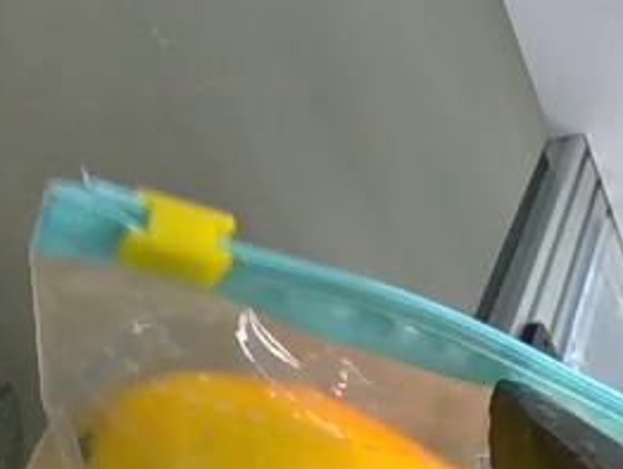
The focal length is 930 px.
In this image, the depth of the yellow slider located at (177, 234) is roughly 5.8 in.
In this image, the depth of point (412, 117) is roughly 19.8 in.
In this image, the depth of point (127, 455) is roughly 6.2 in.
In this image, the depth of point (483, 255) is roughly 22.1 in.
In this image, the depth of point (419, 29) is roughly 20.8 in.
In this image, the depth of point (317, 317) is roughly 6.0 in.
